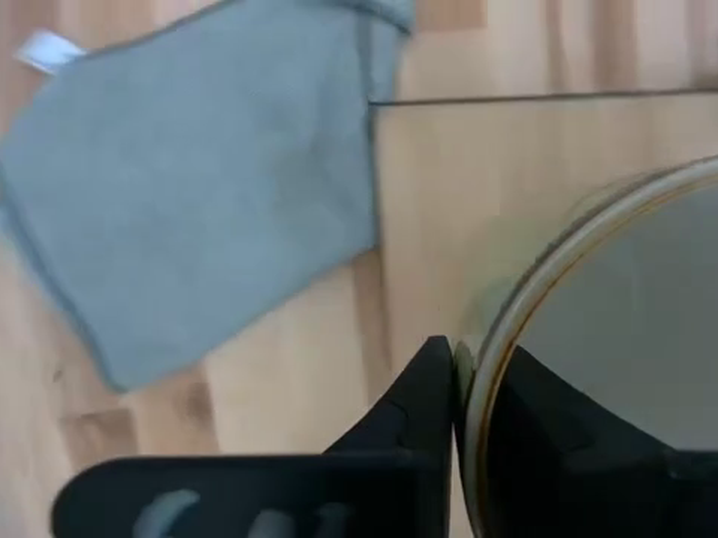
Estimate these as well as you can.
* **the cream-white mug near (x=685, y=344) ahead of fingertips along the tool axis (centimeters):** 0.8
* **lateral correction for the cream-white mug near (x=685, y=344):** right
